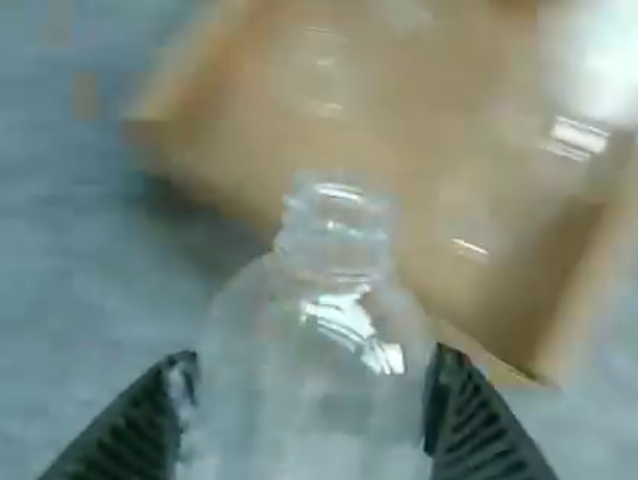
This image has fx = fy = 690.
Prompt: Figure out whether pixel (x=202, y=9) or pixel (x=84, y=376) is nearer the camera.
Response: Pixel (x=84, y=376)

Prompt: Now determine: pixel (x=28, y=381) or pixel (x=313, y=61), which is farther from the camera?
Response: Pixel (x=313, y=61)

Prompt: distance from pixel (x=202, y=9) to pixel (x=122, y=38)? (in millimeters)
Response: 33 mm

Prompt: So how far away from us is pixel (x=232, y=152) in this picture? (in millimeters)
Response: 261 mm

Prompt: how far between pixel (x=313, y=61) and pixel (x=232, y=152)
(in millimeters)
Response: 50 mm

Prompt: Pixel (x=406, y=34) — depth? (in millimeters)
Response: 284 mm

Prompt: Estimate the distance between the camera and pixel (x=122, y=38). (in millimeters)
Response: 269 mm

